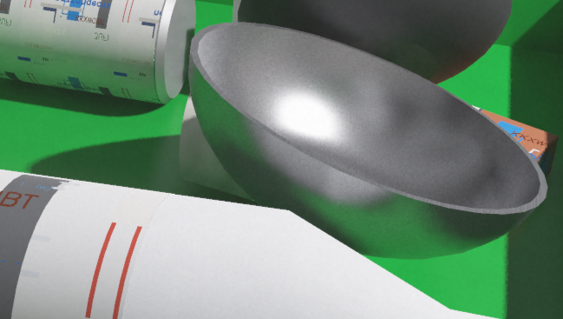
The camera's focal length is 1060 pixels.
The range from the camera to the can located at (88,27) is 583 millimeters.
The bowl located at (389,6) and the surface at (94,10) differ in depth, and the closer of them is the bowl located at (389,6).
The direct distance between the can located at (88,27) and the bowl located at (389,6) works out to 192 millimeters.
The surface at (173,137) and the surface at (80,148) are 52 millimeters apart.
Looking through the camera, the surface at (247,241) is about 294 millimeters away.
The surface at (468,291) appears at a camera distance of 486 millimeters.
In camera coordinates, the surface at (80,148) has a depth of 571 millimeters.
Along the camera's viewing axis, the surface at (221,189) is 512 millimeters out.
